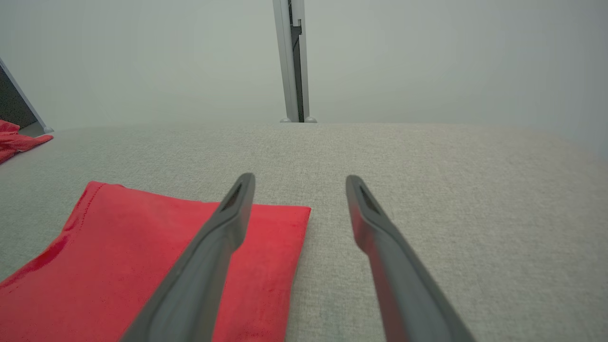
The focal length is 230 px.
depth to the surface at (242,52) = 62.2 cm
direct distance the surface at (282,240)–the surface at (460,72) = 63.8 cm
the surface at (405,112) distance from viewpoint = 65.2 cm
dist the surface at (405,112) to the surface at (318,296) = 61.6 cm
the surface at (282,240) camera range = 17.9 cm
